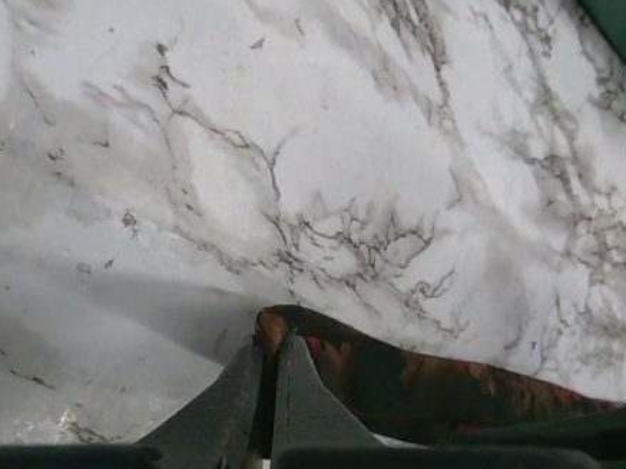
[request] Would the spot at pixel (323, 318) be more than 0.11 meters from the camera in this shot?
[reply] Yes.
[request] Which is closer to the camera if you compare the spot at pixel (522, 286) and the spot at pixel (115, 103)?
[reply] The spot at pixel (115, 103).
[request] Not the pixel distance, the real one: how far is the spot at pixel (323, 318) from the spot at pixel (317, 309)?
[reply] 0.004 meters.
